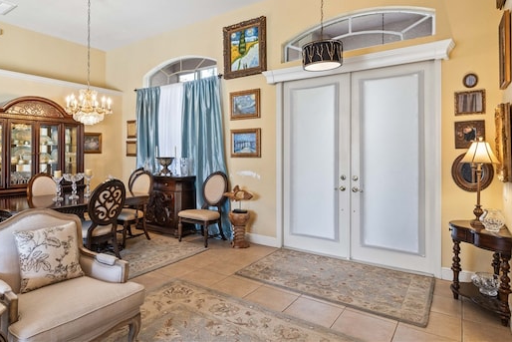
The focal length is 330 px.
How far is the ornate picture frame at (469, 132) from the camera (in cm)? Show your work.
Edges: (454, 134), (485, 134)
Actual size ≈ 31.8 cm
Apparent size = 485 − 454 = 31 px
Distance = focal length × actual size ÷ apparent size = 330 × 31.8 ÷ 31 = 338.5 cm
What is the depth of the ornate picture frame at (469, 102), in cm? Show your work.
Edges: (454, 102), (485, 102)
Actual size ≈ 32.4 cm
Apparent size = 485 − 454 = 31 px
Distance = focal length × actual size ÷ apparent size = 330 × 32.4 ÷ 31 = 344.9 cm
